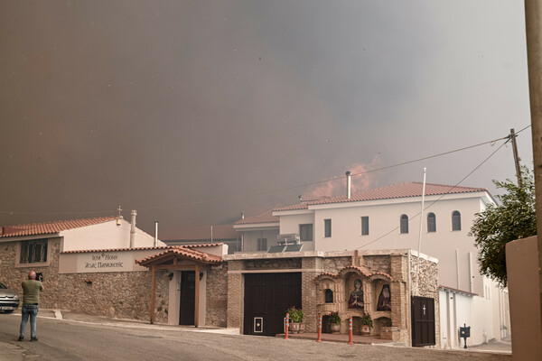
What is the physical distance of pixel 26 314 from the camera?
52.5 feet

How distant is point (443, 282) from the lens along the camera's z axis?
45656mm

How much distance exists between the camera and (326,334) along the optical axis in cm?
2577

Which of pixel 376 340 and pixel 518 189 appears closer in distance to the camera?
pixel 518 189

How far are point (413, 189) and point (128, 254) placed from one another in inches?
1113

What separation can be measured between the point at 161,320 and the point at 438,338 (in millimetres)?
14097

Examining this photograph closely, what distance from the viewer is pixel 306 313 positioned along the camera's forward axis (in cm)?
2689

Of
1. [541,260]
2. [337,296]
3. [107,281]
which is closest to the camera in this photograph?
[541,260]

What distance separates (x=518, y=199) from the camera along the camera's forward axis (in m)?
18.0

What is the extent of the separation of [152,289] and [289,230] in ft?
91.1

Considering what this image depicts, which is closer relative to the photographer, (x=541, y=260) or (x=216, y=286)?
(x=541, y=260)

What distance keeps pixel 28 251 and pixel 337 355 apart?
25417mm

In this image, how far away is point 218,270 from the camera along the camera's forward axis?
29453 mm

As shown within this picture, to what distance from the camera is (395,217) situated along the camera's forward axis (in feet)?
166

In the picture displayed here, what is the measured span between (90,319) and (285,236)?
800 inches

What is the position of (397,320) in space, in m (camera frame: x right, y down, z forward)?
(5.28, 5.89, 24.83)

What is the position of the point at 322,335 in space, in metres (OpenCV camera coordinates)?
(2.20, 6.57, 25.14)

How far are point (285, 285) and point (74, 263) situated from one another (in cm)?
1293

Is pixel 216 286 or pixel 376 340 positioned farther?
pixel 216 286

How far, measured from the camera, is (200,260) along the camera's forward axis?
2850 cm

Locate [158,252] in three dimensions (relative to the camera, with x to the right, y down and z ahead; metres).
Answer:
(-5.85, 3.73, 30.80)

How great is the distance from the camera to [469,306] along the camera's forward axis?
38.2 meters

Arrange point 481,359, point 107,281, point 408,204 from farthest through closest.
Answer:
point 408,204
point 107,281
point 481,359
